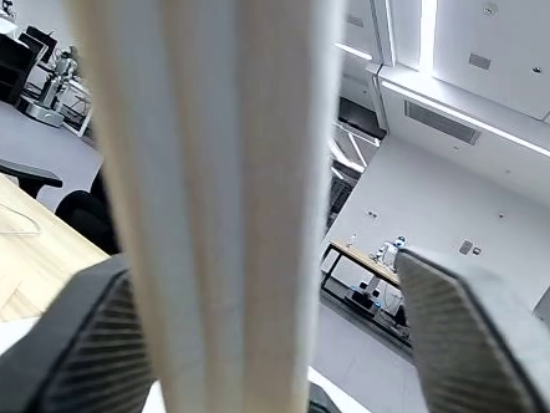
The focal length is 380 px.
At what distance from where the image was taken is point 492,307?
0.192ft

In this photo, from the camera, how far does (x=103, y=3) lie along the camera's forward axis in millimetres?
45

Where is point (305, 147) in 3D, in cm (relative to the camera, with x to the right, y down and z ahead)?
(0.4, -0.8, 5.2)

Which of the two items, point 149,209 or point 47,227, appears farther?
point 47,227

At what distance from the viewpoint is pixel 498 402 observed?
0.051 meters

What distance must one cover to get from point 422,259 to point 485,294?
0.062 feet

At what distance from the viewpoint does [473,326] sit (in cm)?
5.8

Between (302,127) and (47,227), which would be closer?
(302,127)

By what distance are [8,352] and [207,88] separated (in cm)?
5.0

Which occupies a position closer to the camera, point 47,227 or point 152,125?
point 152,125

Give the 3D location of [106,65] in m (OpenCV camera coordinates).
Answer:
(-0.020, -0.016, 0.047)

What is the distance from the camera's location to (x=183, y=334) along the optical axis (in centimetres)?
6.2

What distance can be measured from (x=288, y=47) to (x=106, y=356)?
0.184 ft

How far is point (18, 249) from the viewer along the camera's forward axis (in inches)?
30.29

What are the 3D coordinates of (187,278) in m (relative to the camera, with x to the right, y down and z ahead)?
(-0.014, 0.011, 0.058)

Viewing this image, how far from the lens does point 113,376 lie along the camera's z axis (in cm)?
6.5

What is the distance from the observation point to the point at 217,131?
0.051m

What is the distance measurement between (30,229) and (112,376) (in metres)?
0.968

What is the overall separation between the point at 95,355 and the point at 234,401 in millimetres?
26

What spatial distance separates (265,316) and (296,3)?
44 millimetres

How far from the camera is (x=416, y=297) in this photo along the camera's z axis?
8.0 centimetres
